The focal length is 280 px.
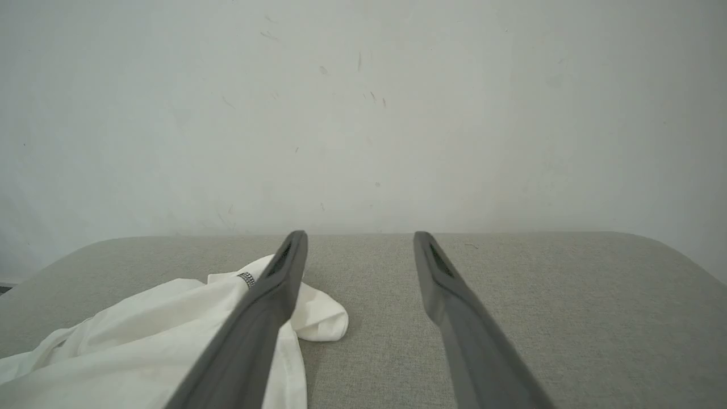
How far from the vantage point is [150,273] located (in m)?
0.42

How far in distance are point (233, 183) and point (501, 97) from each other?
0.55m

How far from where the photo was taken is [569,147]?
0.47m

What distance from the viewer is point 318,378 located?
0.798 feet

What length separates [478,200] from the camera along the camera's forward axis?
54.4 cm

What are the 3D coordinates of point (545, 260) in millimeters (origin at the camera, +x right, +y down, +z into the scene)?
(246, 77, 372)

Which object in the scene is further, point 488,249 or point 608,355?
point 488,249

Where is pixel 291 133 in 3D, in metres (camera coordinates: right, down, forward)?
(-0.136, -0.136, 0.541)

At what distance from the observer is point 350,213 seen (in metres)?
0.60

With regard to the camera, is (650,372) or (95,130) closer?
(650,372)

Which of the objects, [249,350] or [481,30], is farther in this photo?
[481,30]

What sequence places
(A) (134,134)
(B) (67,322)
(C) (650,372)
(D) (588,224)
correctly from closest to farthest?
(C) (650,372)
(B) (67,322)
(D) (588,224)
(A) (134,134)

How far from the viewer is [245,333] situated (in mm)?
70

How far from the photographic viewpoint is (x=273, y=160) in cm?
57.5

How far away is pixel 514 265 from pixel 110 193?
919 millimetres

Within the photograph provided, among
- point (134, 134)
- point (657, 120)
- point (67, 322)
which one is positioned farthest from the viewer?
point (134, 134)

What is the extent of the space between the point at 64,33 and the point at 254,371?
0.82 m

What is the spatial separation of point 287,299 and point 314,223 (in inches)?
21.74

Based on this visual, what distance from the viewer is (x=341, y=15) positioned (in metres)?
0.43

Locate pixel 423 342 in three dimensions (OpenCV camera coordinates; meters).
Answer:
(0.059, 0.133, 0.266)

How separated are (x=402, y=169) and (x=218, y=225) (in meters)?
0.47

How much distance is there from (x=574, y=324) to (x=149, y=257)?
0.61 meters

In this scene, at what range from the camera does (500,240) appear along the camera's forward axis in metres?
0.43
